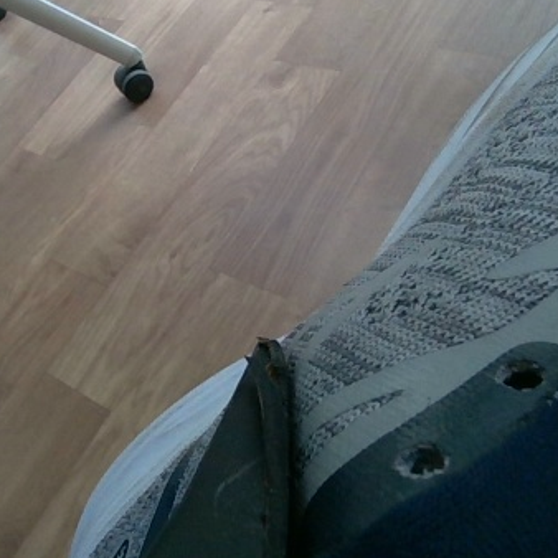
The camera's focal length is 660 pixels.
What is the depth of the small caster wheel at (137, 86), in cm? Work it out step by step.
Physical size: about 5.8 cm
Endpoints: (124, 66), (146, 99)
Size in the image = sqrt((146 - 124)^2 + (99 - 66)^2) = 40 px
Depth = focal length * physical size / size in the image = 660 * 5.8 / 40 = 95.7 cm
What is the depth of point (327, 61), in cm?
91.4
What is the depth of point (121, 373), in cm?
71.6
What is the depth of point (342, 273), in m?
0.70
